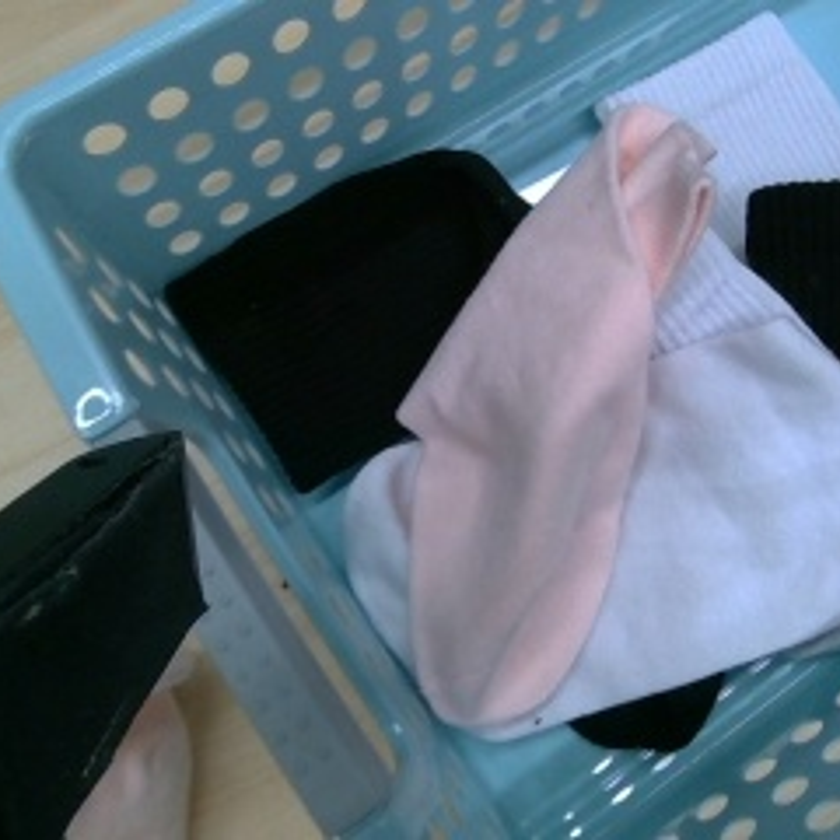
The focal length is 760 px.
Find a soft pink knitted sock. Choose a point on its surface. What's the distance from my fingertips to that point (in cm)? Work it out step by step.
Where the fingertips would meet: pixel (558, 470), depth: about 11.4 cm
Soft pink knitted sock: pixel (523, 411), depth: about 17.5 cm
Forward = object depth - fingertip depth = 17.5 - 11.4 = 6.1 cm
Right of the fingertips: about -0.3 cm
Down from the fingertips: about -1.0 cm
Straight-line distance = sqrt(forward^2 + right^2 + down^2) = sqrt(6.1^2 + (-0.3)^2 + (-1.0)^2) = 6.2 cm
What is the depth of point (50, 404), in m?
0.215
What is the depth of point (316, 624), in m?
0.153
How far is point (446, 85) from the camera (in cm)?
21.2
